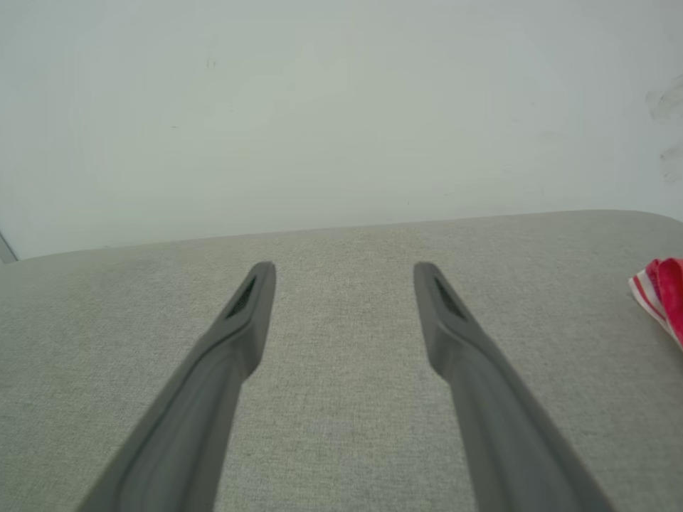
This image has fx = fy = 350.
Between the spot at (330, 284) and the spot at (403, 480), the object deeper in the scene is the spot at (330, 284).
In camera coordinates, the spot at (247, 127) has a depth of 62.5 cm.
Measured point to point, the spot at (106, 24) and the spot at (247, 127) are 29.2 cm apart.
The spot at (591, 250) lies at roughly 35.9 cm from the camera.
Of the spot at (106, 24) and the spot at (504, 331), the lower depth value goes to the spot at (504, 331).
